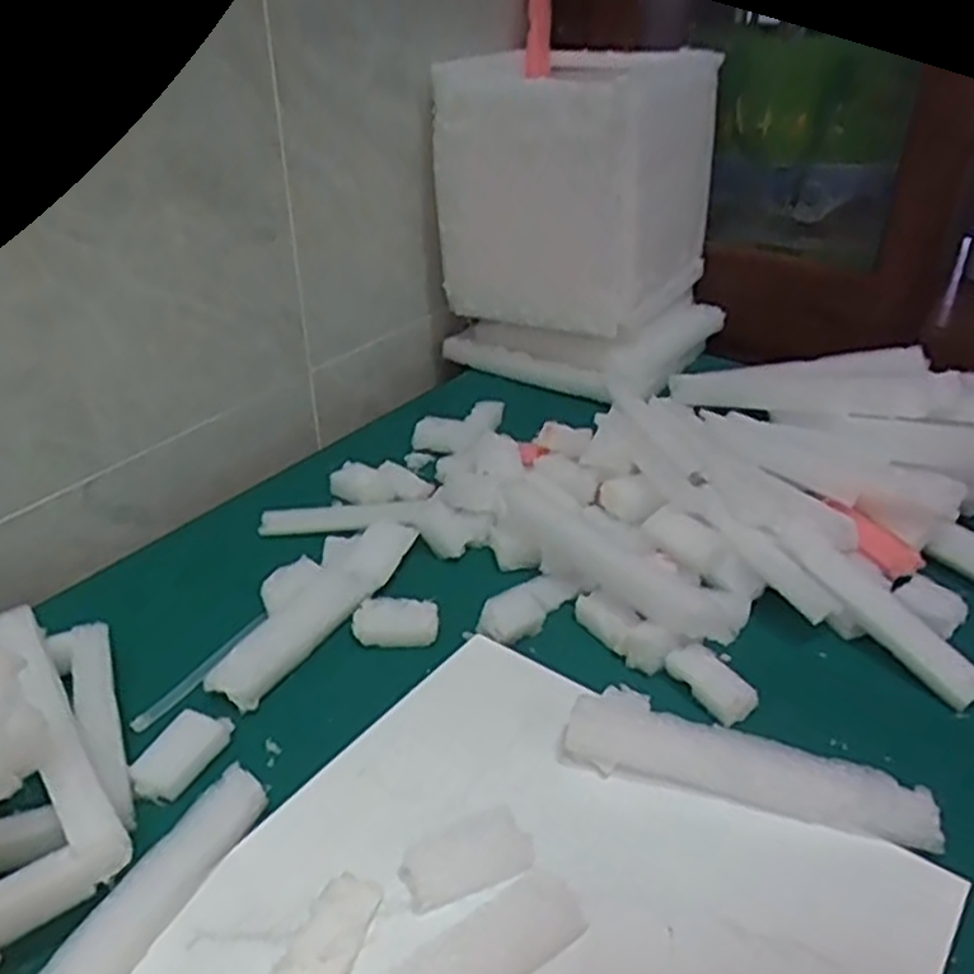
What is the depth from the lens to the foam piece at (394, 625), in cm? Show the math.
Edge pixels: (352, 620), (439, 625)
Physical span parallel to the image plane ≈ 5.9 cm
Span in the image = √((439 - 352)² + (625 - 620)²) = 87 px
Focal length ≈ 860 px
Distance from the camera = focal length × physical span / span in the image = 860 × 5.9 / 87 = 58.3 cm
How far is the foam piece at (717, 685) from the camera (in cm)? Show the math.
Edge pixels: (676, 648), (748, 716)
Physical span parallel to the image plane ≈ 6.1 cm
Span in the image = √((748 - 676)² + (716 - 648)²) = 99 px
Distance from the camera = focal length × physical span / span in the image = 860 × 6.1 / 99 = 53.0 cm
